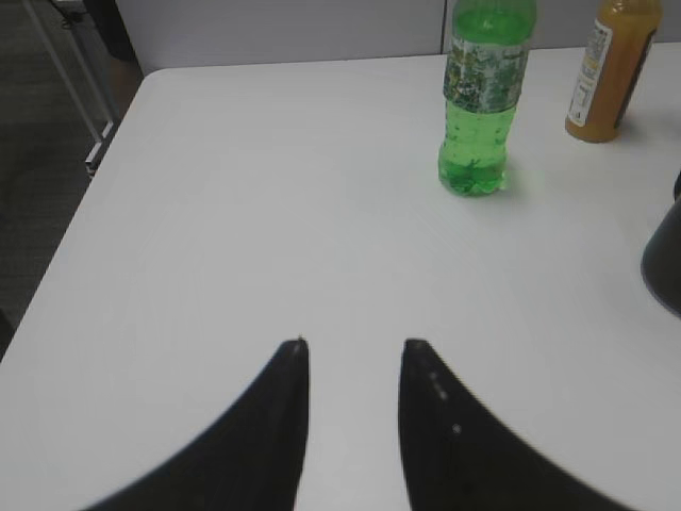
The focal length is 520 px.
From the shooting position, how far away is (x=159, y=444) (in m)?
0.328

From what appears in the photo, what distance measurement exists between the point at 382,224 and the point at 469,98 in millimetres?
126

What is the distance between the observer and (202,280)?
417mm

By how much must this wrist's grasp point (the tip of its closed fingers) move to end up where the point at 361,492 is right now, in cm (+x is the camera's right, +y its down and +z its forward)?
(0.8, 11.5, 18.8)

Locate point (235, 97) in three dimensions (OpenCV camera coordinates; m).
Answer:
(-0.123, -0.163, 0.597)

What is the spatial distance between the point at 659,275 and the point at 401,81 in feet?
1.152

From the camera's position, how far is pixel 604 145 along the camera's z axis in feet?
1.716

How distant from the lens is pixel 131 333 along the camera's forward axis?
0.384 m

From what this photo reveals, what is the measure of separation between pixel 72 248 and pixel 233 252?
13.6 centimetres

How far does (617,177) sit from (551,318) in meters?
0.186

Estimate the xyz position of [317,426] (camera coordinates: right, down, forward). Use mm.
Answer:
(-17, 119, 335)

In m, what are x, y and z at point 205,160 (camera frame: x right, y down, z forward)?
(-0.137, -0.080, 0.521)

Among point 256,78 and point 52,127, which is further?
point 52,127

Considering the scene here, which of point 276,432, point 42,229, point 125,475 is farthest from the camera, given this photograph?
point 42,229

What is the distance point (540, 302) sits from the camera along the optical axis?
39.7cm

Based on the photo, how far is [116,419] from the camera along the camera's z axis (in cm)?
34.0

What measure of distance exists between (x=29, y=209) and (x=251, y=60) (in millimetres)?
1127

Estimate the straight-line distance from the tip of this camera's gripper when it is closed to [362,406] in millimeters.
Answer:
237

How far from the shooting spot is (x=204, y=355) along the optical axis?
37.1cm

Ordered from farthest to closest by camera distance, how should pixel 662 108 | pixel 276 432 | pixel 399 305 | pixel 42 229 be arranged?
pixel 42 229, pixel 662 108, pixel 399 305, pixel 276 432

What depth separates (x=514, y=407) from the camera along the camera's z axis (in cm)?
34.1

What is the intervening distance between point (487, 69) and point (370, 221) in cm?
15.5

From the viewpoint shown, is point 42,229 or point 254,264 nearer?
point 254,264

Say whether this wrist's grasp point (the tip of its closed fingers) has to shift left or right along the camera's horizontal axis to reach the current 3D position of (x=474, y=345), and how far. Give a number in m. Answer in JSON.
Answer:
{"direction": "right", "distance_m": 0.091}

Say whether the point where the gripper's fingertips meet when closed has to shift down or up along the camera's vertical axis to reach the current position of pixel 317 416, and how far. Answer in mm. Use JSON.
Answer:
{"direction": "down", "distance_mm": 82}

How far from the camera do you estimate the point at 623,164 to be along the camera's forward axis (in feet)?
1.653

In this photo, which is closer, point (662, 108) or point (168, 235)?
point (168, 235)
